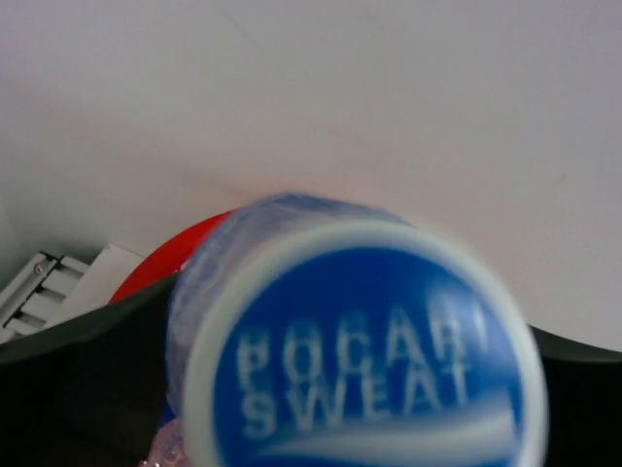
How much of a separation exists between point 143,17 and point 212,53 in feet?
0.14

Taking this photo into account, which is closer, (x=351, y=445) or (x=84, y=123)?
(x=351, y=445)

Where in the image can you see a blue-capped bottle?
(359,359)

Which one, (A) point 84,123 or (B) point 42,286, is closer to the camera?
(A) point 84,123

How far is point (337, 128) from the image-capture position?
234 mm

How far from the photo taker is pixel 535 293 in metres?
0.29

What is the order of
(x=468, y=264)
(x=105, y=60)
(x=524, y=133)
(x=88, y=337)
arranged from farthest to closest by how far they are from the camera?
(x=468, y=264), (x=105, y=60), (x=524, y=133), (x=88, y=337)

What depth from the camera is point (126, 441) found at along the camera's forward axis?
3.99 inches

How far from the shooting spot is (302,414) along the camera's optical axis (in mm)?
61

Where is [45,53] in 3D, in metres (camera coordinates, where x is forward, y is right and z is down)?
(0.247, -0.176, -0.122)

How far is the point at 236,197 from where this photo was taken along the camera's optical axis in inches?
11.84

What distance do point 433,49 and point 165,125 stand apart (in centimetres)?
18.3

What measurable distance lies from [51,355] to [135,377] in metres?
0.04

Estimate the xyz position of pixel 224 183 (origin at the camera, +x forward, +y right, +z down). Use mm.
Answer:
(294, -69, -43)

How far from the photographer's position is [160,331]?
0.12m

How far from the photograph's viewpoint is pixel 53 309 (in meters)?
0.38

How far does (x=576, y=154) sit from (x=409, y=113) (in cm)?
9.3

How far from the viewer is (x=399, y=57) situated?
194 millimetres
